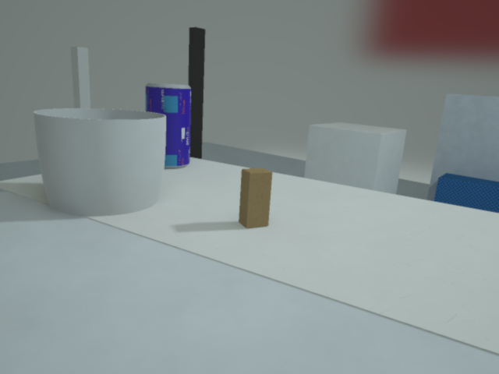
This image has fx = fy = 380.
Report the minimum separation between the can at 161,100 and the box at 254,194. roughly 0.23 meters
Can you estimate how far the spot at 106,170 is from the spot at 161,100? roughly 0.22 meters
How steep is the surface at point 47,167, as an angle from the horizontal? roughly 86 degrees
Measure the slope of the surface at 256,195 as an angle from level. roughly 90 degrees
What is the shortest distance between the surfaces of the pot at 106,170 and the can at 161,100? roughly 0.10 meters
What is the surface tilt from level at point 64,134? roughly 89 degrees
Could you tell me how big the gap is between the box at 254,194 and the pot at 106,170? roughly 0.09 meters
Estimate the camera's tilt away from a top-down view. roughly 75 degrees
